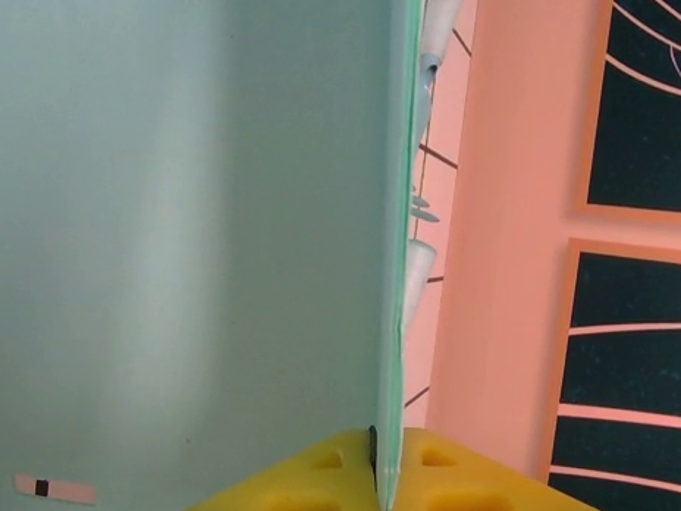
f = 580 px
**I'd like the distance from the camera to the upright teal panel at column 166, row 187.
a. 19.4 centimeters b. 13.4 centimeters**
b

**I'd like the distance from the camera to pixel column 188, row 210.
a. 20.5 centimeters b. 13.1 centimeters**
b

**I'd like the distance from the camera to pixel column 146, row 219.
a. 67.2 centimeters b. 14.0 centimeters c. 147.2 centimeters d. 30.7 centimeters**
b

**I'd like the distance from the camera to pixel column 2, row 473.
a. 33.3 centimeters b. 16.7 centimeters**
b

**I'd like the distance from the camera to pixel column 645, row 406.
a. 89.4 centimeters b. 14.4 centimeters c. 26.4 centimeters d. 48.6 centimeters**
d

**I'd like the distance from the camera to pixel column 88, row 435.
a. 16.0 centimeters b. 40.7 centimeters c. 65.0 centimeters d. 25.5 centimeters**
a

